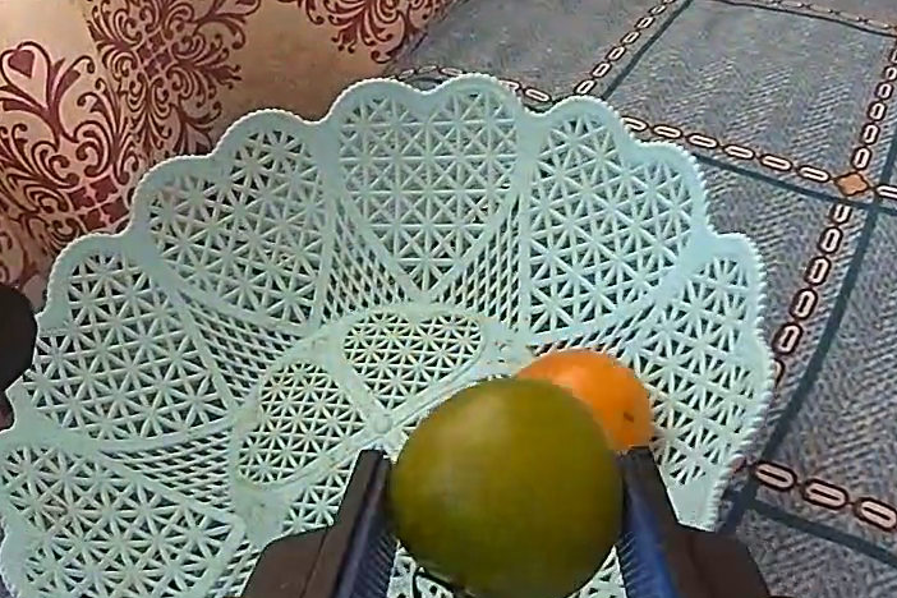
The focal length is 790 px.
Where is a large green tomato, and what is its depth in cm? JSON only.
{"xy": [509, 496], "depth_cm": 10.0}
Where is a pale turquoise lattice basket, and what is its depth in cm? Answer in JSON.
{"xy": [203, 307], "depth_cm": 26.1}
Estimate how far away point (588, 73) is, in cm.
35.7
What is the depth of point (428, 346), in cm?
25.6
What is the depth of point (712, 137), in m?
0.313
